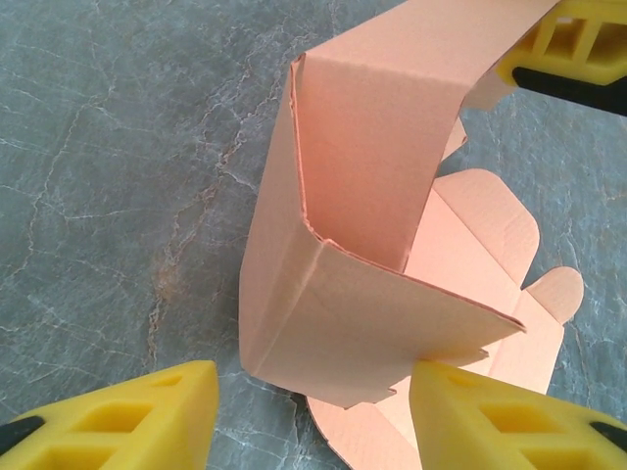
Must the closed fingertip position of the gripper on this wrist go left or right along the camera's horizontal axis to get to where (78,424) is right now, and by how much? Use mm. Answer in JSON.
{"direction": "left", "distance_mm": 40}

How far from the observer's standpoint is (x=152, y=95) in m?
0.187

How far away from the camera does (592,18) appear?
0.099 meters

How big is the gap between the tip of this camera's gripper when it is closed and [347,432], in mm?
92

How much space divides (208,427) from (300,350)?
28 mm

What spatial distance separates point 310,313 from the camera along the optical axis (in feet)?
0.272

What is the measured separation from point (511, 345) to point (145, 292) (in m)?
0.213

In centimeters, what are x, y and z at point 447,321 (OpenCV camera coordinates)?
(2.7, 1.7, 7.6)

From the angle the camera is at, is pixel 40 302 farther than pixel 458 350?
Yes

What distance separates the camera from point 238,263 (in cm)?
17.7

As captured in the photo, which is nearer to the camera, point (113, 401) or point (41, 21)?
point (113, 401)

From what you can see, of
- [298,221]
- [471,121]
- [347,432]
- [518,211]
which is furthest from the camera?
[471,121]

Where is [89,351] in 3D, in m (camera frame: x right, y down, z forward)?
(-0.079, 0.042, 0.139)

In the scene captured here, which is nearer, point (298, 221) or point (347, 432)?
point (298, 221)

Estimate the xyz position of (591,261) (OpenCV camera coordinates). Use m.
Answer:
(0.236, 0.022, 0.319)

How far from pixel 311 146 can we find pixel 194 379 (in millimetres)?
56

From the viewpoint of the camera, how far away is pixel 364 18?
0.295 m

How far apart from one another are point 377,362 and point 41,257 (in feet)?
0.418

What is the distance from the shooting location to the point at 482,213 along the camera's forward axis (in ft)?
0.871

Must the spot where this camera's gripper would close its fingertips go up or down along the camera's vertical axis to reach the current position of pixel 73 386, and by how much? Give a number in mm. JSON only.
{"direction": "down", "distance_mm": 18}

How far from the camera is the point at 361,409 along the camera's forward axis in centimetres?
17.5

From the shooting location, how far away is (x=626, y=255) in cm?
35.2

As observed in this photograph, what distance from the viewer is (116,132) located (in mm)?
172

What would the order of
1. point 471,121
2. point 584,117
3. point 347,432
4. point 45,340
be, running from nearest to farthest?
point 45,340
point 347,432
point 471,121
point 584,117

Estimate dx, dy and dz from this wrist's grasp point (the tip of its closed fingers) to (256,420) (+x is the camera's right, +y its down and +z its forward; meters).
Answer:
(-0.023, 0.041, 0.063)
